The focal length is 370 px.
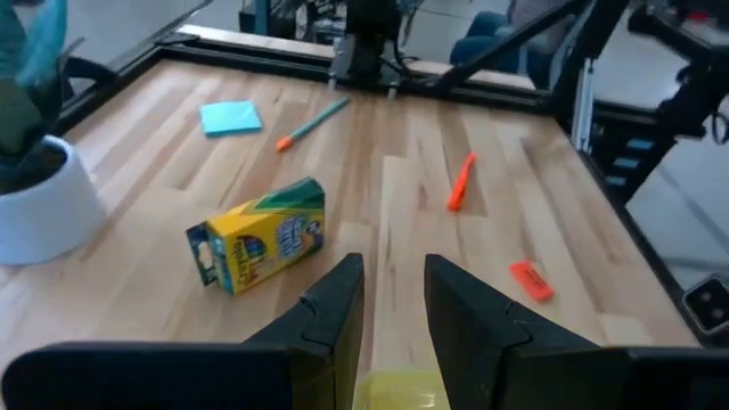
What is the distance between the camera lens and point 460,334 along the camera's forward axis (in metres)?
0.078

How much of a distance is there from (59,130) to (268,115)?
26.2 cm

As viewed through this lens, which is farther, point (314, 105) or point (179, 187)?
point (314, 105)

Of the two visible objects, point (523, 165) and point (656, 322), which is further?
point (523, 165)

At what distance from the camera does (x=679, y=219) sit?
194.8 cm

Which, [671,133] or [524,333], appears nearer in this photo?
[524,333]

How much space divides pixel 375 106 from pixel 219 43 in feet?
1.094

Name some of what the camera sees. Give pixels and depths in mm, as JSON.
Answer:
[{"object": "red eraser", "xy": [529, 279], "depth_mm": 383}, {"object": "red-orange marker", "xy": [461, 181], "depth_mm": 489}, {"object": "crayon box", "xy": [260, 232], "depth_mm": 306}]

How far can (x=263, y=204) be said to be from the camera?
312 millimetres

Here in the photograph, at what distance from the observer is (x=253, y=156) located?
0.484 metres

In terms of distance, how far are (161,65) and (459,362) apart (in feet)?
2.414

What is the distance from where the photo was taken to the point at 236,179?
447mm

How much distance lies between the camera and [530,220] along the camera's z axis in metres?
0.459

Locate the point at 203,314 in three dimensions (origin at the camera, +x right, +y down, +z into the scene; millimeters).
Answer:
(-140, 91, 314)

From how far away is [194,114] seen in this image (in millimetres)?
539

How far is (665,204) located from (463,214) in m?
2.220

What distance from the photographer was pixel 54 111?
0.291 m

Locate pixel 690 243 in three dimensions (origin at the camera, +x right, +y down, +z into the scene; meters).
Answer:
(1.609, 0.172, 1.813)
